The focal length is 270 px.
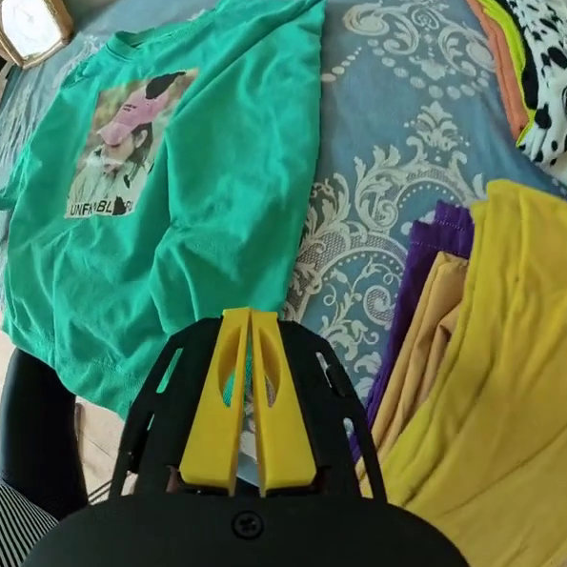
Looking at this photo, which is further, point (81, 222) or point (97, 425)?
point (97, 425)

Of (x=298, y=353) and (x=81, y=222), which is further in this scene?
(x=81, y=222)

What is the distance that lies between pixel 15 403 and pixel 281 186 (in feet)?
1.93

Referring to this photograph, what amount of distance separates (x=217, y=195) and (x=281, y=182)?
74mm

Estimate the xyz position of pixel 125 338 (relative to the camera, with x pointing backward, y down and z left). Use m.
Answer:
(-0.285, 0.064, 0.194)

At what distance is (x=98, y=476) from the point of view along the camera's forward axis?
0.84m

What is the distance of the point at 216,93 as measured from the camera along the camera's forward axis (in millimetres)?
286

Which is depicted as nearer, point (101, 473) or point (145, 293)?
point (145, 293)

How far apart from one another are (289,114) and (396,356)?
10.89 inches

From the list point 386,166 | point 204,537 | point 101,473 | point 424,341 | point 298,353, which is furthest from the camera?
point 101,473

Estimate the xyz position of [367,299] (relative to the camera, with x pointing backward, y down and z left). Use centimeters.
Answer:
(-25.6, 1.4, -8.2)

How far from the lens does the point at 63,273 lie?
0.32 meters

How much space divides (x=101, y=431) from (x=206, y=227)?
1.14 m

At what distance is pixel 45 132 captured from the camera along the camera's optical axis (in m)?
0.36

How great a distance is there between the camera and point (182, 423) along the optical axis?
0.06 meters

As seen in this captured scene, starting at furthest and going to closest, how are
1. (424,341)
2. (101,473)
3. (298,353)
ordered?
1. (101,473)
2. (424,341)
3. (298,353)

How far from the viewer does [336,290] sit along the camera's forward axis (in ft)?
0.86

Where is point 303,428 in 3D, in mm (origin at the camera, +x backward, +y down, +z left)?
(-66, 39, -6)

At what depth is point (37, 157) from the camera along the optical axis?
36.3cm

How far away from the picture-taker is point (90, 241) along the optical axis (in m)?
0.32

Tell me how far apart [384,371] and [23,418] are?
1.976 ft

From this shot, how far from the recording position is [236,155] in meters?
0.29

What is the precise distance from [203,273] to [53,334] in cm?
30.5
